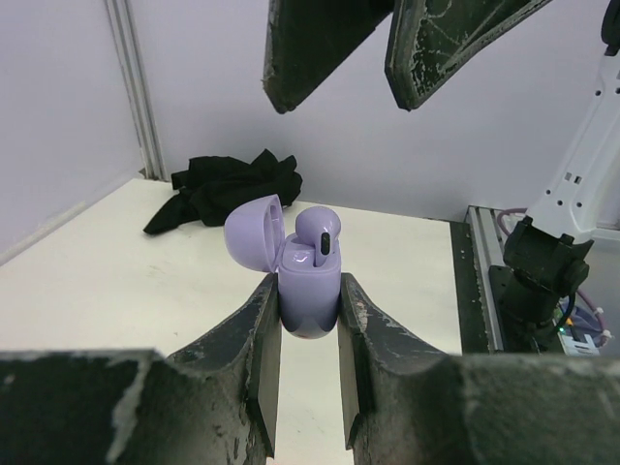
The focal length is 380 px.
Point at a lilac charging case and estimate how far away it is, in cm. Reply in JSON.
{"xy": [308, 288], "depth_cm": 11.2}
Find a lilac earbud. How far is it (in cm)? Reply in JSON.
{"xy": [317, 223], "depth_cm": 11.9}
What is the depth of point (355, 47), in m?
0.144
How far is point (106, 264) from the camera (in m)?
0.598
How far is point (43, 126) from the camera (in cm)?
63.3
